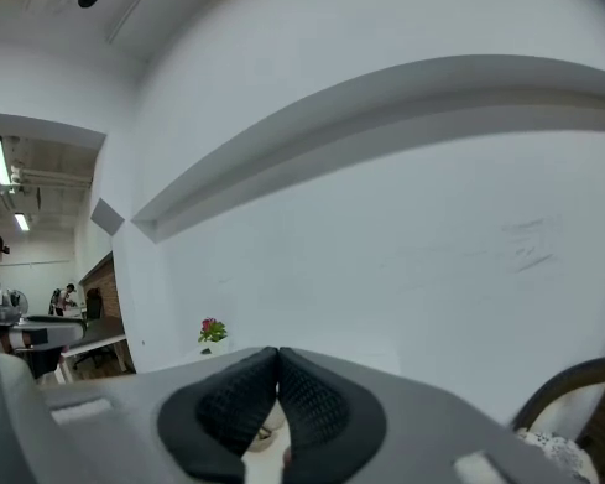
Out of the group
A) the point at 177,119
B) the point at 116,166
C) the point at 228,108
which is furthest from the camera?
the point at 116,166

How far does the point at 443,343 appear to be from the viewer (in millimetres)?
430

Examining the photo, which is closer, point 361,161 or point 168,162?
point 361,161

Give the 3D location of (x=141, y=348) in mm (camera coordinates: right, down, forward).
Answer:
(-943, 630, 763)

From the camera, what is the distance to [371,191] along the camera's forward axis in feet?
1.718

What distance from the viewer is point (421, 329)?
0.457 meters

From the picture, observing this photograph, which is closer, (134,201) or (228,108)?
(228,108)

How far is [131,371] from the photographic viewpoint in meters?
1.449

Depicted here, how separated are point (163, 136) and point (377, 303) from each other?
1124mm

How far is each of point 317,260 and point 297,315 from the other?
0.198 m

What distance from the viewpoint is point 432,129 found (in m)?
0.454

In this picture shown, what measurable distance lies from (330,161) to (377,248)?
299 millimetres

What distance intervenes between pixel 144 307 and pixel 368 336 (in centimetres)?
115.7

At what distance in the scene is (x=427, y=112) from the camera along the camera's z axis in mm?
456

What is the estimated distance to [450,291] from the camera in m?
0.434

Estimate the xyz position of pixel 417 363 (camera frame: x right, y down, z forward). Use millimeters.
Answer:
(351, 348, 451)

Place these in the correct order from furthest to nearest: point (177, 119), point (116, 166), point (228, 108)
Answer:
point (116, 166), point (177, 119), point (228, 108)

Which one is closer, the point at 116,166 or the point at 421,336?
the point at 421,336

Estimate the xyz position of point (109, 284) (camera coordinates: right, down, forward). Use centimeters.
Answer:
(-241.8, 50.0, 159.3)

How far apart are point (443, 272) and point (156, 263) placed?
1380 millimetres

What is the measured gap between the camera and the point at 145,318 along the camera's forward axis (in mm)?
802

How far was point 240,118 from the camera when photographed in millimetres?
497

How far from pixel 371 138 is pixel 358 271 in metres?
0.401
